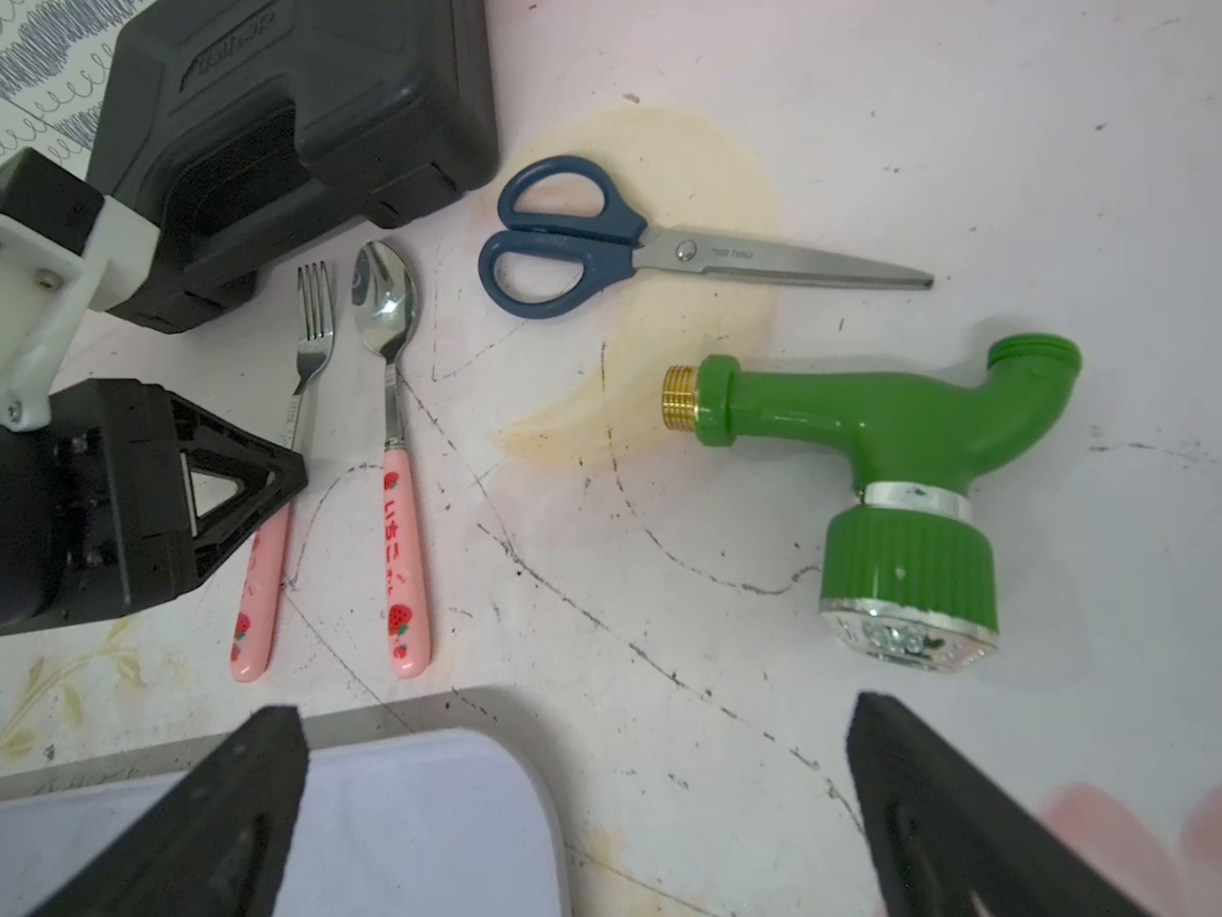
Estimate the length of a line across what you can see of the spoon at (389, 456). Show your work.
Physical size ~ 17.5 cm
Edges: (381, 242), (399, 676)
Size in the image = sqrt((399 - 381)**2 + (676 - 242)**2) = 434 px
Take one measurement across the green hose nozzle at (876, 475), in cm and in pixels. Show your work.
Physical size ~ 7.0 cm
Edges: (870, 373), (889, 660)
Size in the image = sqrt((889 - 870)**2 + (660 - 373)**2) = 288 px
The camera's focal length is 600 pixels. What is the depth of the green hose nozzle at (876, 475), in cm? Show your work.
Distance from the camera = focal length * physical size / size in the image = 600 * 7.0 / 288 = 14.6 cm
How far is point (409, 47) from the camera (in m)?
0.239
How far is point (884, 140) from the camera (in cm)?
20.7
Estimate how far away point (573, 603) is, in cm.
20.5
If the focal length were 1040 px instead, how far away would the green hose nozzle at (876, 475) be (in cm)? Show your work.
Distance from the camera = focal length * physical size / size in the image = 1040 * 7.0 / 288 = 25.3 cm
